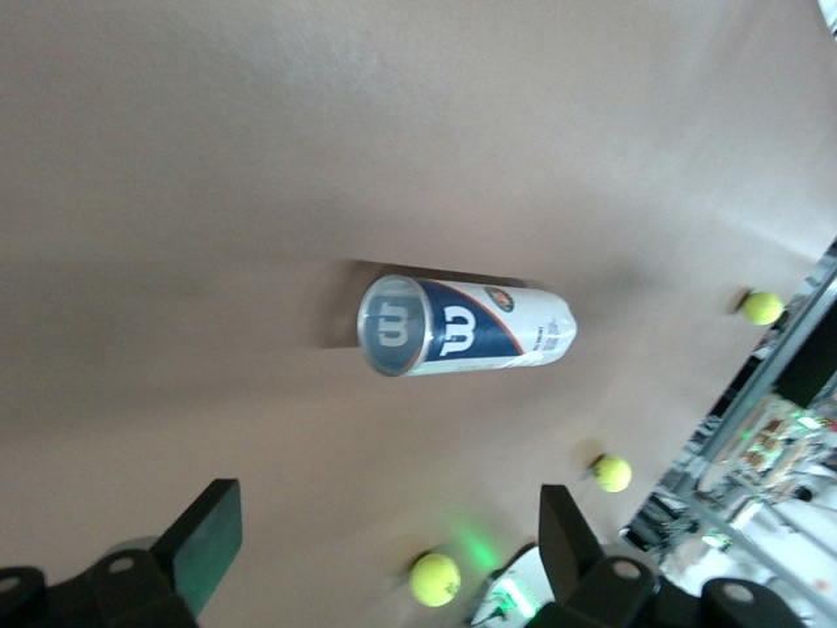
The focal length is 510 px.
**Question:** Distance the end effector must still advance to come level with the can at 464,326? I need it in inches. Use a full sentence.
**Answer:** Along the gripper's pointing direction, the can at 464,326 lies ahead of the fingertips by 8.2 in.

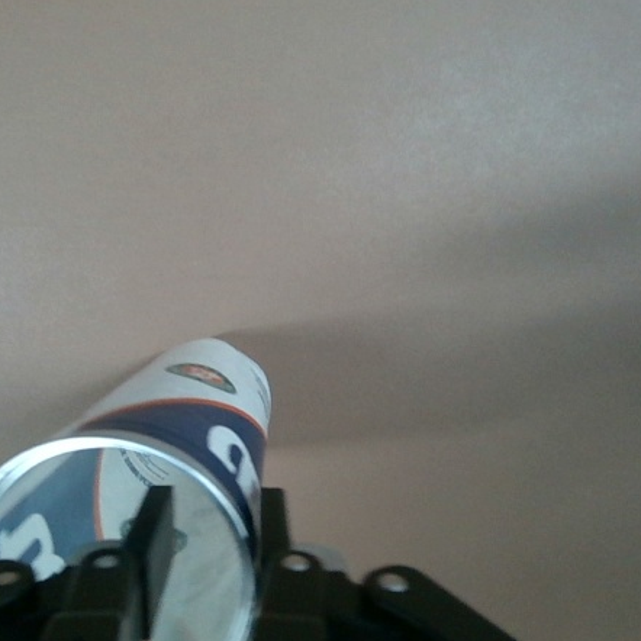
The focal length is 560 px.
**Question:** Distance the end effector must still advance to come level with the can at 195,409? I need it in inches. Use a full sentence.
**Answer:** Along the gripper's pointing direction, the can at 195,409 lies ahead of the fingertips by 0.9 in.

